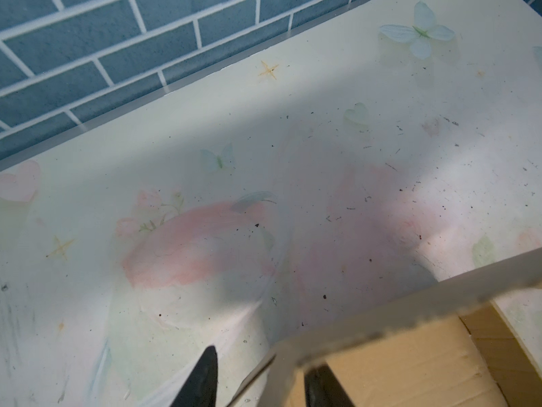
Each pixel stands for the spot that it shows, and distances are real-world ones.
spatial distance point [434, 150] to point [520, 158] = 12 cm
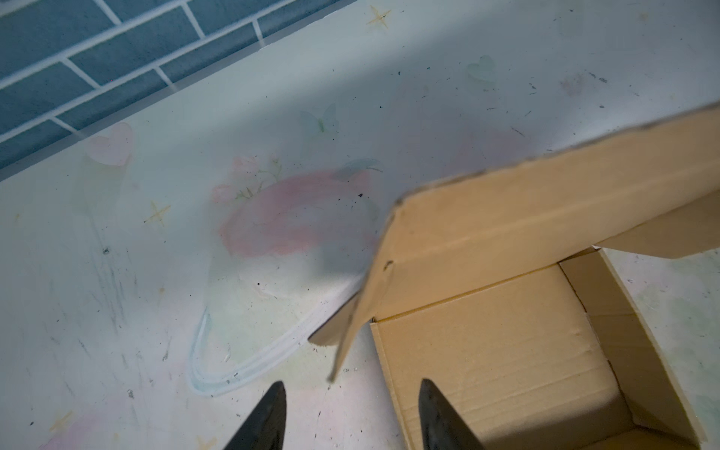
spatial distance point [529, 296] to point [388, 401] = 16 cm
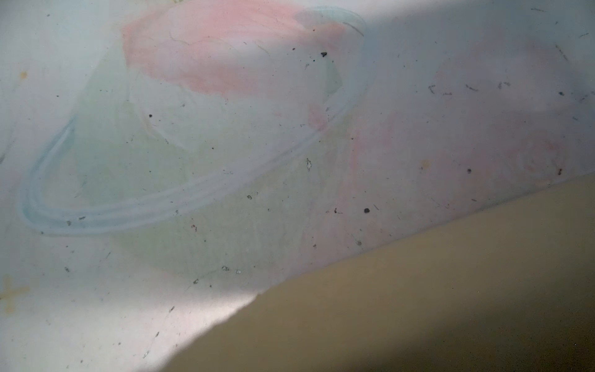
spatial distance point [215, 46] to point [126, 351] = 21 cm
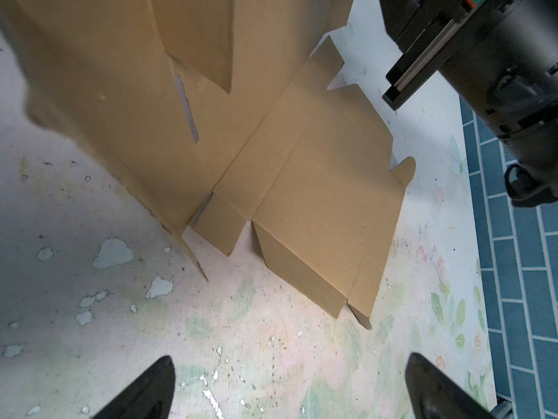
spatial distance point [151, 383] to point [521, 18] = 20 cm
